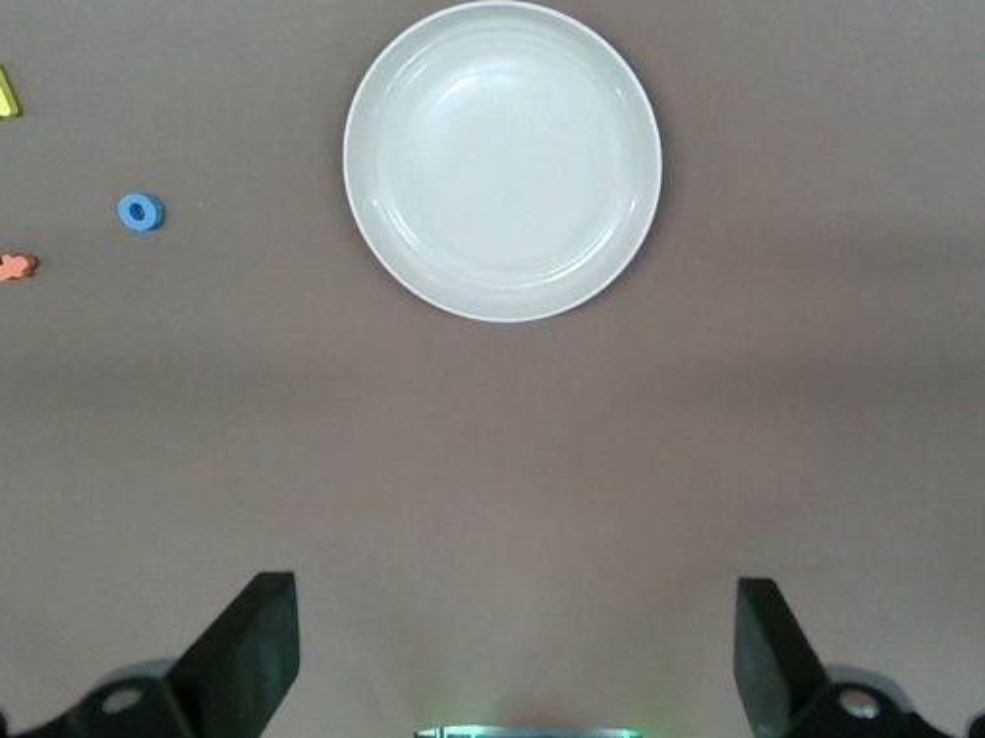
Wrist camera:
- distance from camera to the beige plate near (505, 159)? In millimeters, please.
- It's 482mm away.
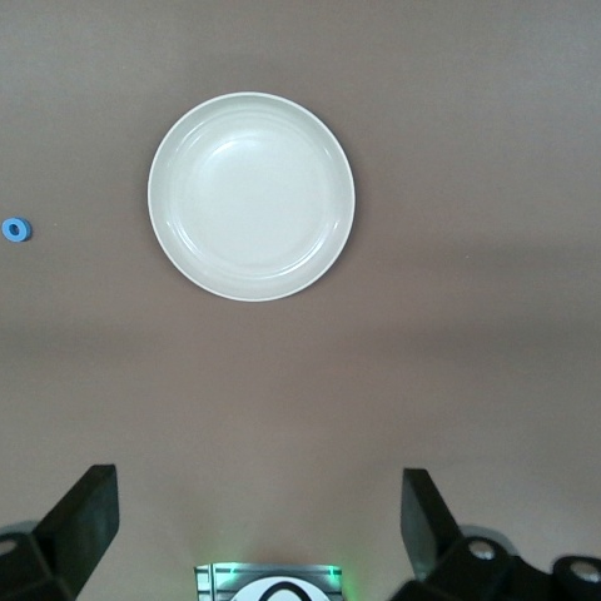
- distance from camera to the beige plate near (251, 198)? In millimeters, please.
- It's 482mm away.
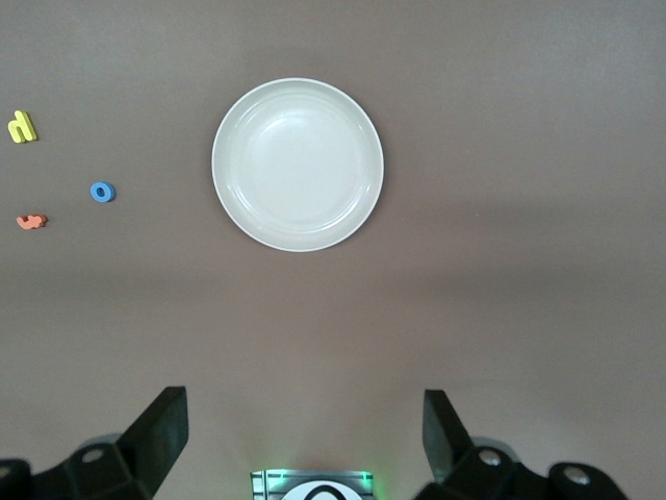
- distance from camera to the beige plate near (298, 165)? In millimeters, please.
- It's 482mm away.
